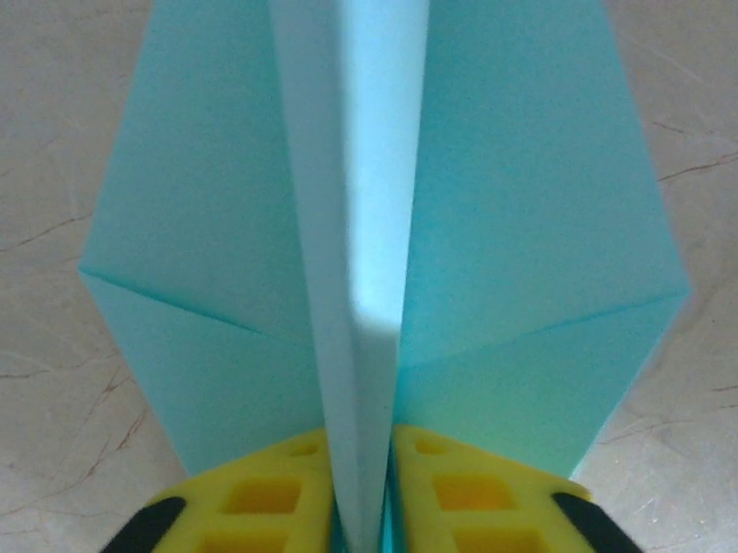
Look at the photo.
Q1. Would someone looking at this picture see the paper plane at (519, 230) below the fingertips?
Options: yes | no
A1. no

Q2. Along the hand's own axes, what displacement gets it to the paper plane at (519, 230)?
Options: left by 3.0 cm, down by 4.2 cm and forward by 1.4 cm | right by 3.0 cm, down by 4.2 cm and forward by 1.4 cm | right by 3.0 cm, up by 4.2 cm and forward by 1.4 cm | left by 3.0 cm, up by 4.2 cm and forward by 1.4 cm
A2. right by 3.0 cm, up by 4.2 cm and forward by 1.4 cm

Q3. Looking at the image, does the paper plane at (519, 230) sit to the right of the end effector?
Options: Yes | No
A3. Yes

